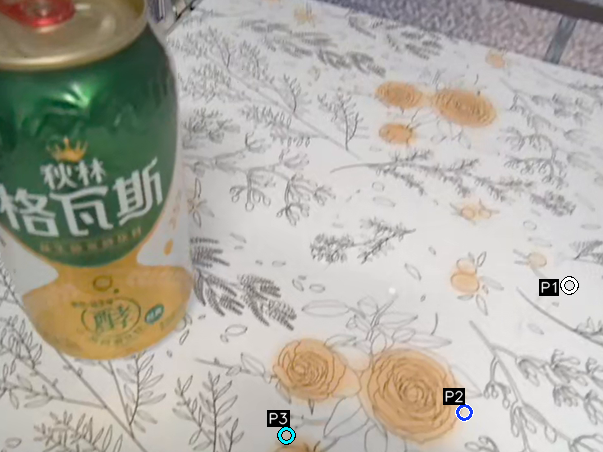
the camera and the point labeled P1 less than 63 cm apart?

yep

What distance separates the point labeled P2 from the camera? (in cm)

21.2 cm

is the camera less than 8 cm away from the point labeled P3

nope

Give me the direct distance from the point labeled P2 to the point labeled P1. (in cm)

9.3 cm

